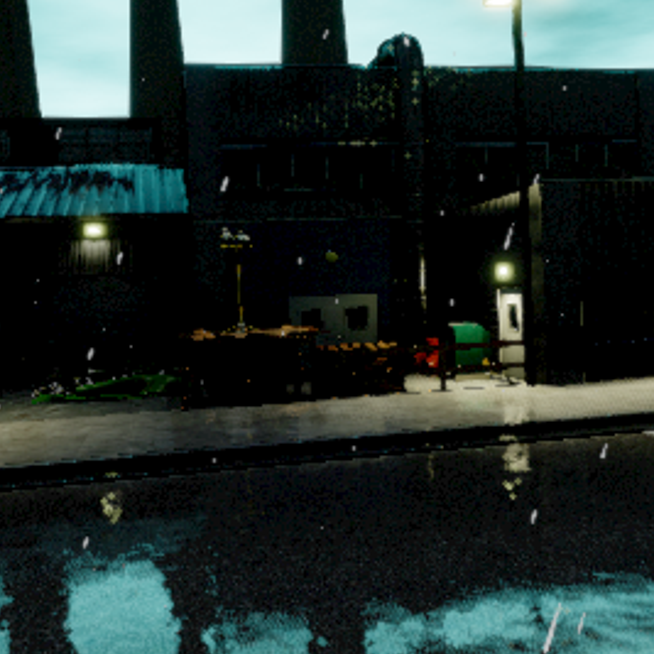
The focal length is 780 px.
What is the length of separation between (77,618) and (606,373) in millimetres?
15567

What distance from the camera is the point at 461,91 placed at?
2693 centimetres

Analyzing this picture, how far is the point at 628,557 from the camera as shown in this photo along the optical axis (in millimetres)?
7940

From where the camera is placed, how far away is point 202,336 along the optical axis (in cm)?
1887

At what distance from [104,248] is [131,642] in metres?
27.0

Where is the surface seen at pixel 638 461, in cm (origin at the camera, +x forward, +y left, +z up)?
(1202, -480, -207)

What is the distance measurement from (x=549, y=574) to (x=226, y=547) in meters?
3.55

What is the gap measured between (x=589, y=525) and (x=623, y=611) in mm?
2421

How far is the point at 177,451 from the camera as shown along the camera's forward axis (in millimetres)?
13126

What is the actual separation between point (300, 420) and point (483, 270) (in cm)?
948

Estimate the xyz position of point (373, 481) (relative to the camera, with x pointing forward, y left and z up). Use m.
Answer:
(11.64, -0.70, -2.29)

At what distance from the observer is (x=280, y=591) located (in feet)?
24.6

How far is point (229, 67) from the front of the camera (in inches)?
996

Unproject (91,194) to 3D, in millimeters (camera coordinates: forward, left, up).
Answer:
(28095, 8380, 4726)

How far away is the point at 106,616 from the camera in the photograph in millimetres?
7142

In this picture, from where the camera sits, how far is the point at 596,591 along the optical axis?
711 cm

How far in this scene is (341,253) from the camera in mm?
26297

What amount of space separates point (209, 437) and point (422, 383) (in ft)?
30.0
